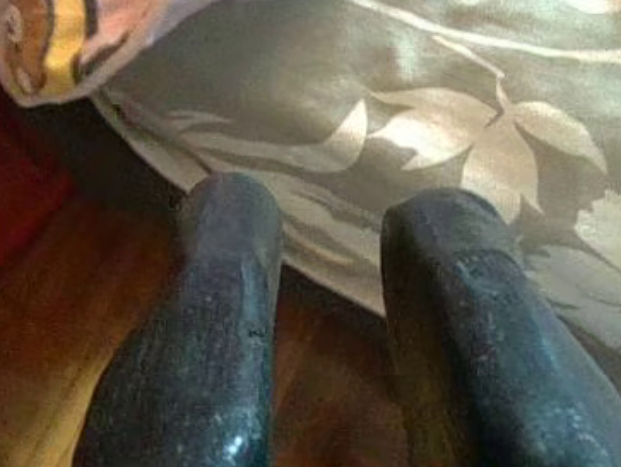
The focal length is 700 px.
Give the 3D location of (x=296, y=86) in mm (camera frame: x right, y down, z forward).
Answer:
(-5, -56, 260)

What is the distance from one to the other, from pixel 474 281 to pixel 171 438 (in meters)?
0.033

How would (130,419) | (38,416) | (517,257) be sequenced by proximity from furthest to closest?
1. (38,416)
2. (517,257)
3. (130,419)

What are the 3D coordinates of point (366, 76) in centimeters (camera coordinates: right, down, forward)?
(2.0, -5.8, 25.3)

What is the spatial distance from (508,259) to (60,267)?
60.8 centimetres

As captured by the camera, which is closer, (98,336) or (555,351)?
(555,351)

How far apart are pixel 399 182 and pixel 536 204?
0.170 feet

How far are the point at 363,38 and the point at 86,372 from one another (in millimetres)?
477

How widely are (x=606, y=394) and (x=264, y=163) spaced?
25.4 centimetres

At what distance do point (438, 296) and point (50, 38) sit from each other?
17.7cm

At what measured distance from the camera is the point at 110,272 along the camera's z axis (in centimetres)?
63.3

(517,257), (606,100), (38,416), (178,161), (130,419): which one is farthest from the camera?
(38,416)

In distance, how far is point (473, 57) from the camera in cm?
24.8

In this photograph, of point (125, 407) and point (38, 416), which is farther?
point (38, 416)

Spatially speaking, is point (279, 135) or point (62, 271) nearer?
point (279, 135)

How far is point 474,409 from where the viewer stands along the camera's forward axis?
0.063 metres

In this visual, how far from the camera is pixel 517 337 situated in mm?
64

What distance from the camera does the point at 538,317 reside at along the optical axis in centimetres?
6.7

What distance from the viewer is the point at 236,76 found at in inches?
10.40

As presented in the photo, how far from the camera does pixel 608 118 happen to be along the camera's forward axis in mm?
249

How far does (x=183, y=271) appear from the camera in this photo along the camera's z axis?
7.3cm

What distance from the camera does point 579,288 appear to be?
287mm

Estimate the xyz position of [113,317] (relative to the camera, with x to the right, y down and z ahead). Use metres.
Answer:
(-0.180, 0.076, 0.631)
